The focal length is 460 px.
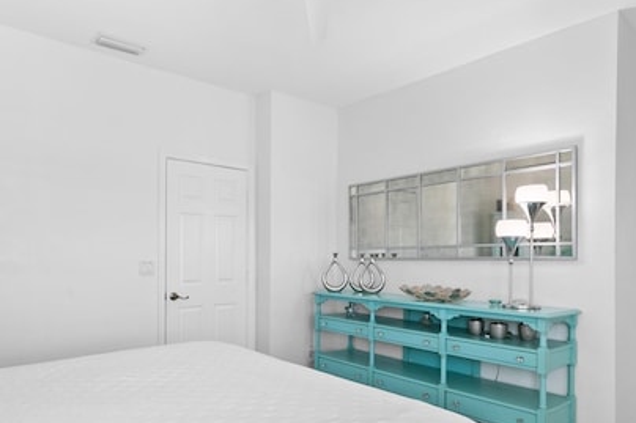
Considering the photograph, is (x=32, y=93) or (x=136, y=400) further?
(x=32, y=93)

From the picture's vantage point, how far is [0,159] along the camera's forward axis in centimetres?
302

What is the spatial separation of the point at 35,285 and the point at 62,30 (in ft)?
5.59

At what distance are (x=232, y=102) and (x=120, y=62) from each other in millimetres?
981

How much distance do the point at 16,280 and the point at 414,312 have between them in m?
2.94

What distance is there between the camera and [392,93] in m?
4.25

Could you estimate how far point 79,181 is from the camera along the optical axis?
3.33 m

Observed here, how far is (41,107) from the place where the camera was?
3226 mm

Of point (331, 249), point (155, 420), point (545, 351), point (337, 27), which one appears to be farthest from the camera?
point (331, 249)

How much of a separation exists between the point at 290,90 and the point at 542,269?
8.49ft

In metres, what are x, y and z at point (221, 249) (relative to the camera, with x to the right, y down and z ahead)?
(-0.86, 0.35, 4.06)

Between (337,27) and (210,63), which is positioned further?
(210,63)

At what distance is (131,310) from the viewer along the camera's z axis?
346 cm

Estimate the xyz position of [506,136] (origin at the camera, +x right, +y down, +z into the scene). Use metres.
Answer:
(1.34, -0.53, 3.38)

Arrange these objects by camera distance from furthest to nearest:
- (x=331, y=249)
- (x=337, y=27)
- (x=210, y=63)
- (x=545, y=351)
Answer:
(x=331, y=249), (x=210, y=63), (x=337, y=27), (x=545, y=351)

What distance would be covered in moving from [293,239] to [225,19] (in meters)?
1.97

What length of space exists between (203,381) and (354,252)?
106 inches

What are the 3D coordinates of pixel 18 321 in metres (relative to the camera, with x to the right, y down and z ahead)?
(-1.97, 0.73, 2.95)

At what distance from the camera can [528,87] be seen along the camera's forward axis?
329 cm

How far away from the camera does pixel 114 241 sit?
3441 millimetres

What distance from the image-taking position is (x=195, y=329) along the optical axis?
380 centimetres

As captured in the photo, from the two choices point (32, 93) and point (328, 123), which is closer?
point (32, 93)

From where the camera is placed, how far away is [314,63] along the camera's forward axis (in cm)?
370
